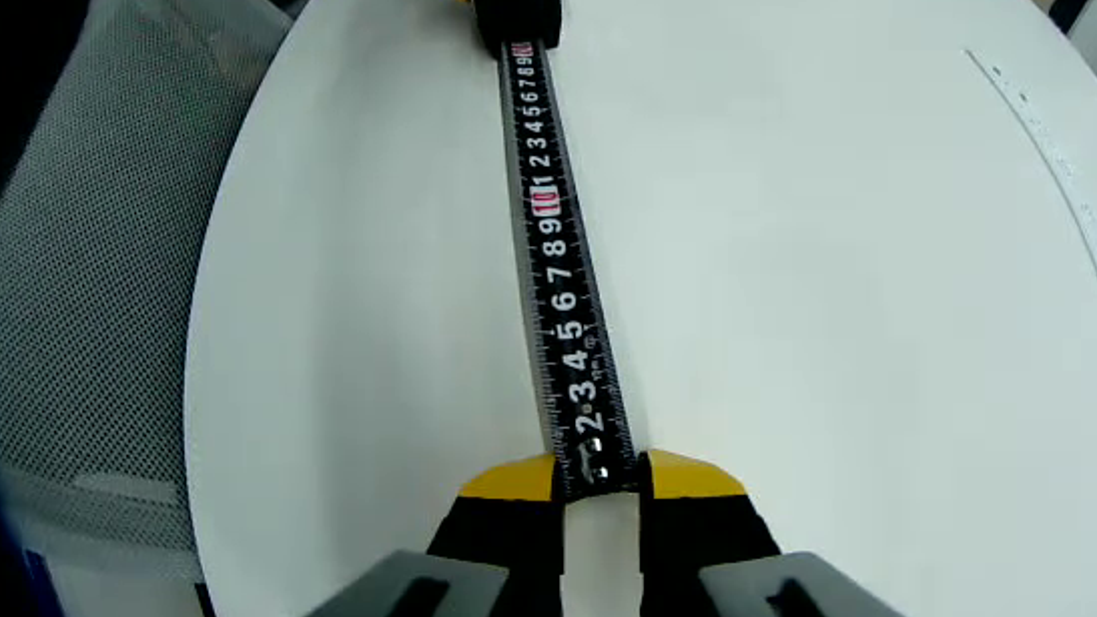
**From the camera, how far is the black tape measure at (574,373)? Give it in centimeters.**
13 cm

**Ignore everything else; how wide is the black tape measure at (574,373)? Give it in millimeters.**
23 mm

